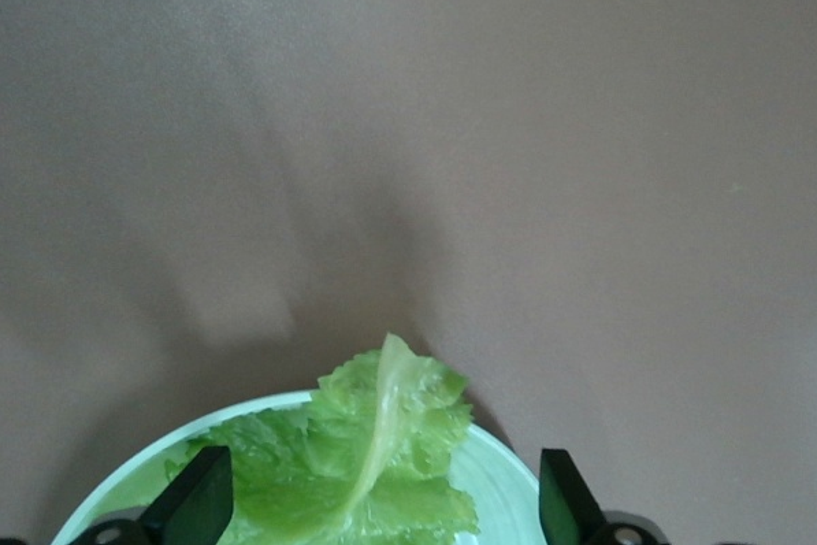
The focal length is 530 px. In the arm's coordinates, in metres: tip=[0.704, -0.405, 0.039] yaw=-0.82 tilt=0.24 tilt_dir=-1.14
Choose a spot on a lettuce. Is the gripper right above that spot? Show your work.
Lettuce: at (348, 493)
Spot straight below the gripper: (380, 463)
Gap right in the picture ≈ -0.011 m
Gap up in the picture ≈ -0.015 m
Picture right, in the arm's axes = (cos(yaw), sin(yaw)) = (cos(-0.82), sin(-0.82)) = (0.682, -0.731)
Picture up, in the arm's axes = (-sin(yaw), cos(yaw)) = (0.731, 0.682)
Move = gap right × picture right + gap up × picture up = -0.011 × (0.682, -0.731) + (-0.015) × (0.731, 0.682) = (-0.018, -0.002) m
Target = tip + move = (0.704, -0.405) + (-0.018, -0.002) = (0.686, -0.407) m
Length of the move = √((-0.018)² + (-0.002)²) = 0.018 m
Lined up (within 0.02 m)? 0.018 < 0.02, so yes
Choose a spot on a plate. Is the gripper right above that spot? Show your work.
Plate: at (513, 493)
Spot straight below the gripper: (380, 463)
Gap right in the picture ≈ 0.055 m
Gap up in the picture ≈ -0.031 m
Picture right, in the arm's axes = (cos(yaw), sin(yaw)) = (cos(-0.82), sin(-0.82)) = (0.682, -0.731)
Picture up, in the arm's axes = (-sin(yaw), cos(yaw)) = (0.731, 0.682)
Move = gap right × picture right + gap up × picture up = 0.055 × (0.682, -0.731) + (-0.031) × (0.731, 0.682) = (0.015, -0.061) m
Target = tip + move = (0.704, -0.405) + (0.015, -0.061) = (0.719, -0.466) m
Length of the move = √(0.015² + (-0.061)²) = 0.063 m
Lined up (within 0.02 m)? 0.063 ≥ 0.02, so no
